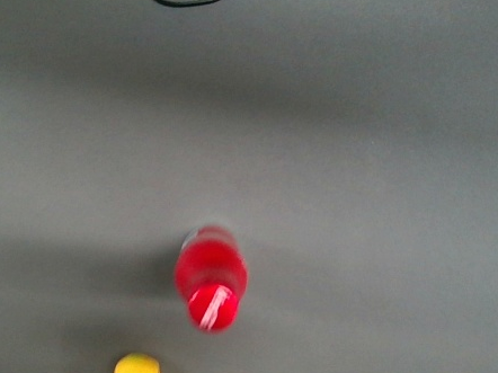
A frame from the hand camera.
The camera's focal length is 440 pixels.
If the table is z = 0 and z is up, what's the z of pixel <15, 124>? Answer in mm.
Around 0 millimetres.

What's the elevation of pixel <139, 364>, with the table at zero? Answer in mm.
Around 18 millimetres.

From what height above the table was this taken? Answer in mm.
Around 401 millimetres.

